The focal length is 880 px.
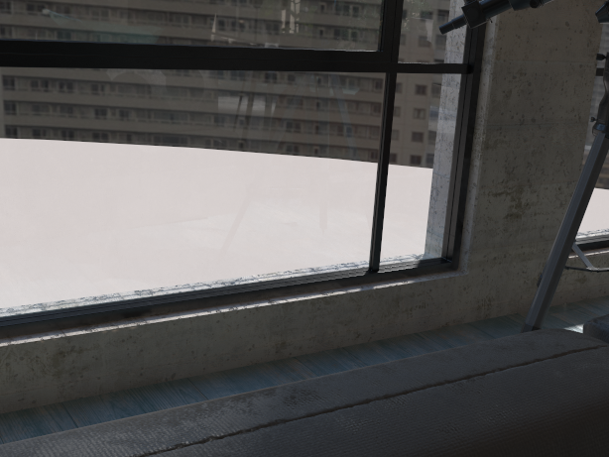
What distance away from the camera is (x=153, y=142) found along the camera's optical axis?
220 cm

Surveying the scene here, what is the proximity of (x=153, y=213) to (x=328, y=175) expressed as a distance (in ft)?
1.69

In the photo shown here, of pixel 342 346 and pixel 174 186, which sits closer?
pixel 174 186

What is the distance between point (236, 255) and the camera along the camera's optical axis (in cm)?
240

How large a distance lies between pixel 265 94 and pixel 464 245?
0.86 m

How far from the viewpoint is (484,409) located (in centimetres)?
79

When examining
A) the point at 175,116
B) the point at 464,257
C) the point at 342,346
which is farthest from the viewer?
the point at 464,257

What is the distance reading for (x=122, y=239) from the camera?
2.23 meters

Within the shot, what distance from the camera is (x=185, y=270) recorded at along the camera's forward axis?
234cm

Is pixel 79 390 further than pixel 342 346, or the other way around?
pixel 342 346

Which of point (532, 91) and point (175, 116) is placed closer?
point (175, 116)

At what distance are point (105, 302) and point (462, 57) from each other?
124cm

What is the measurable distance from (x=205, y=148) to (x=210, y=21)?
318 mm

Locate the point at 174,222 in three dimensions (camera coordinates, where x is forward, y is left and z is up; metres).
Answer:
(2.29, 0.33, 0.02)

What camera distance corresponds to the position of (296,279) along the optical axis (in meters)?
2.52

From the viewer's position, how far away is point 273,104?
7.65ft

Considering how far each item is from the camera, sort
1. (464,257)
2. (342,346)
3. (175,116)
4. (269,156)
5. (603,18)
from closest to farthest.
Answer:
1. (603,18)
2. (175,116)
3. (269,156)
4. (342,346)
5. (464,257)

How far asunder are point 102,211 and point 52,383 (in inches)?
16.7

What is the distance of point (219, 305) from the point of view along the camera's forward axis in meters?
2.39

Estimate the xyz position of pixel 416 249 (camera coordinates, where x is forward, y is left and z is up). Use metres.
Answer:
(2.72, -0.35, -0.06)

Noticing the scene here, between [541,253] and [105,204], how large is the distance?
58.1 inches

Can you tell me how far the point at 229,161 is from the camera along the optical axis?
7.60 ft

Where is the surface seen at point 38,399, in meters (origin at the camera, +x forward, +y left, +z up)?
(2.16, 0.63, -0.40)
